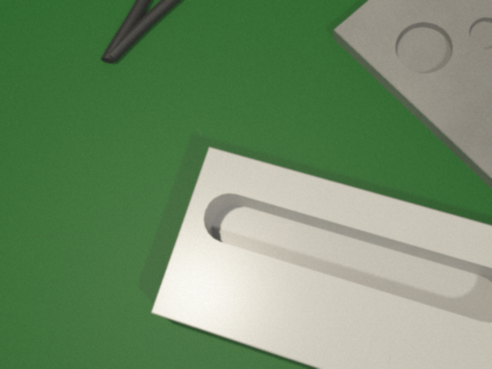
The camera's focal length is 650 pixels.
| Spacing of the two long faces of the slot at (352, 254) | 0.022 meters |
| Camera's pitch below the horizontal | 73 degrees |
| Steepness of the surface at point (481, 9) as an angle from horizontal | 0 degrees |
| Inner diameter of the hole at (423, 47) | 0.027 meters |
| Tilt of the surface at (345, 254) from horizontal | 0 degrees |
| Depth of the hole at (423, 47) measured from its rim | 0.005 meters |
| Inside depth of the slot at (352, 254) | 0.022 meters |
